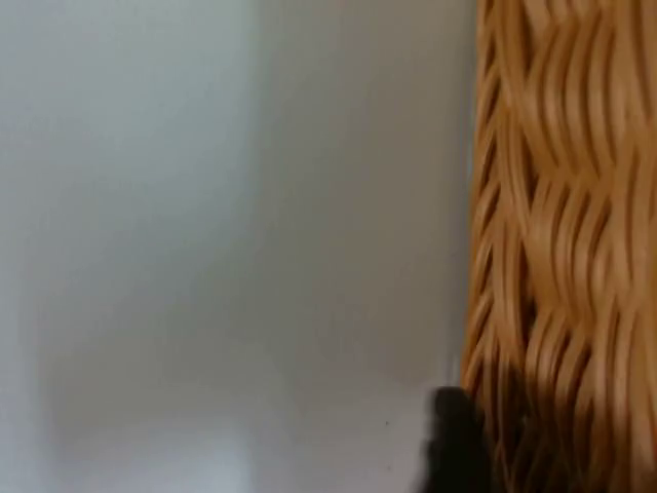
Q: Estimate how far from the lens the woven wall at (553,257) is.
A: 9.2 cm.
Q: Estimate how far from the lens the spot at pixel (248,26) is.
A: 11.1 cm.
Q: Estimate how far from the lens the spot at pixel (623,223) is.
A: 7.9 cm.
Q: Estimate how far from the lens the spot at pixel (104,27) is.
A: 10.0 cm.
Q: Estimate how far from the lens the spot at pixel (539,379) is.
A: 9.6 cm.
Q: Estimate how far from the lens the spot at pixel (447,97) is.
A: 12.7 cm.
